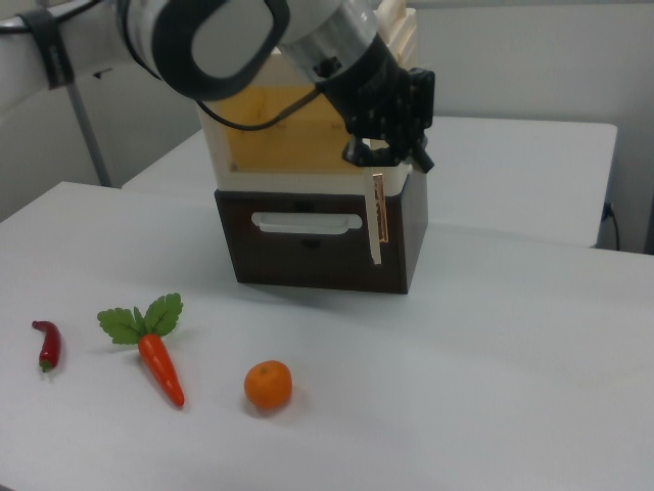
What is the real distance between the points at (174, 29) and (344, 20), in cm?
14.5
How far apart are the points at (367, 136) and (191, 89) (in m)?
0.199
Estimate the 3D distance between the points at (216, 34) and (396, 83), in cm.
19.3
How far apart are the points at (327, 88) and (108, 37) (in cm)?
19.8
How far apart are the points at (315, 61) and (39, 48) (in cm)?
22.9
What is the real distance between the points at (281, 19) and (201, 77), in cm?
7.7
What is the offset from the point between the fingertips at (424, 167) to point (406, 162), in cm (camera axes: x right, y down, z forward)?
-2.3, -0.3, -1.8
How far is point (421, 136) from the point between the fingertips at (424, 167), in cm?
4.7
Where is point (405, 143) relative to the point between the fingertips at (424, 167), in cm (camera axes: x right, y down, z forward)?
-2.8, -1.9, -4.6
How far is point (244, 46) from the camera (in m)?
0.474
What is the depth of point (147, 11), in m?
0.473
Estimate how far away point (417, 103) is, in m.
0.651
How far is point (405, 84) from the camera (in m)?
0.620
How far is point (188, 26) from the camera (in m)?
0.453
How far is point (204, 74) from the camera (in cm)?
47.3
